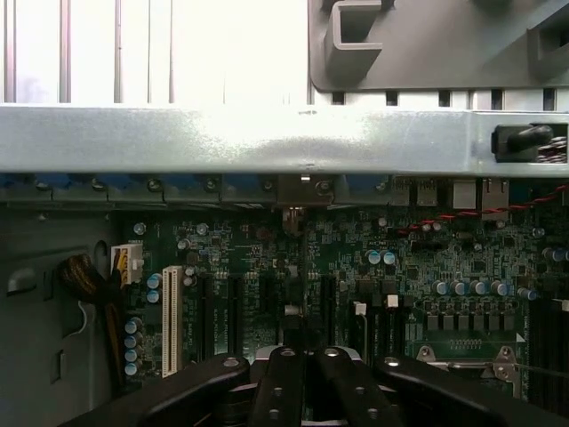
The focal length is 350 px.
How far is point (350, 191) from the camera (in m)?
0.126
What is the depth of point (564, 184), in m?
0.214
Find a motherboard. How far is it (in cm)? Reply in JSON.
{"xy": [439, 293], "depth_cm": 22.8}
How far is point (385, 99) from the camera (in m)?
0.255
